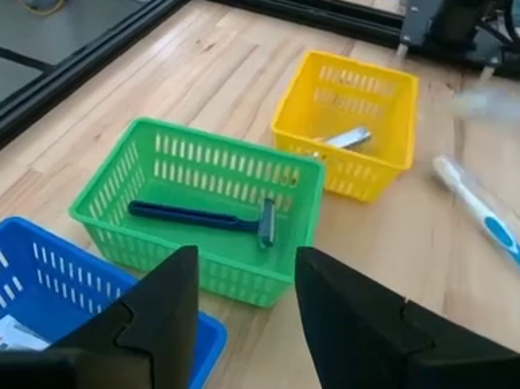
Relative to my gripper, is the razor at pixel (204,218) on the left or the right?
Looks like left.
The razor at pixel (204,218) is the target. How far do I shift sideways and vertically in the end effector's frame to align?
It's 1.5 cm left and 7.8 cm down in the gripper's frame.
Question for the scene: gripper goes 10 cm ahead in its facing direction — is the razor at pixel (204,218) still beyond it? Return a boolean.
True
